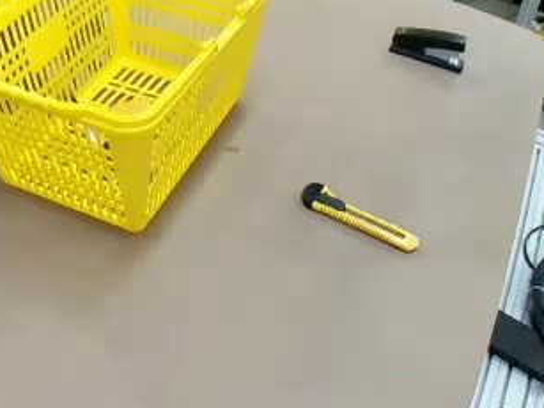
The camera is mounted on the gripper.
> Give me the depth of the point at (454, 112).
0.886 meters
> How far is it from the point at (528, 258) over to the point at (454, 112)?
0.247 meters
> What depth does the camera see the point at (505, 125) at?
0.882 meters
